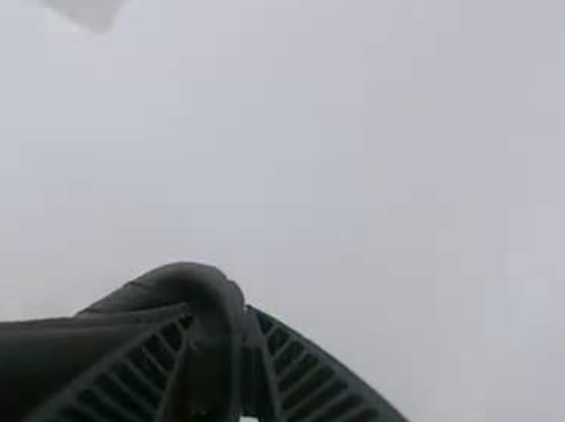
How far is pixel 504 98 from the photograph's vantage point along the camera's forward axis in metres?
0.581

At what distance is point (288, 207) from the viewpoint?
60.1cm

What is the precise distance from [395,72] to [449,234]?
16.3 centimetres

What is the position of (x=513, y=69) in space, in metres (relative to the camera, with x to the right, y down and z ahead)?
(0.191, -0.117, 0.571)

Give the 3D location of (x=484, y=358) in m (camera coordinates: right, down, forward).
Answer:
(0.204, 0.149, 0.701)

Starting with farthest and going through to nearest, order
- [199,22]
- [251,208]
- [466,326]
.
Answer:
[466,326], [251,208], [199,22]

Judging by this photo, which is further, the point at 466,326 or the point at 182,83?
the point at 466,326

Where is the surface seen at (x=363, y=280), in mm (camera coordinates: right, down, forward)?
(76, 65, 643)

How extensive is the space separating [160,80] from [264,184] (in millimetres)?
124

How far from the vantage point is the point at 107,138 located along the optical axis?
1.824 ft

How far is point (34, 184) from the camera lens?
56.4 cm

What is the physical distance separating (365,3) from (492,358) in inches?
15.05

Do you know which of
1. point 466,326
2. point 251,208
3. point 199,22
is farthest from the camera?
point 466,326

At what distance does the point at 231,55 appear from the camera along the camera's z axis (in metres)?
0.541

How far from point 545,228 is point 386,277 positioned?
6.05 inches

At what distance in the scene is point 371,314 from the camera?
661 millimetres

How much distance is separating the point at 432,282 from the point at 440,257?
27mm

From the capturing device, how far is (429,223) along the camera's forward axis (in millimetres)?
626

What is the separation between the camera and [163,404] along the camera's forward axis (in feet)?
0.343

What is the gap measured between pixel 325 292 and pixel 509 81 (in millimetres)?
246

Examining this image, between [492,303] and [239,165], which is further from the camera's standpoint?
[492,303]

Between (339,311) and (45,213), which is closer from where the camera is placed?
(45,213)

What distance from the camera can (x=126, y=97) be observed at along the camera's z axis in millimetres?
543
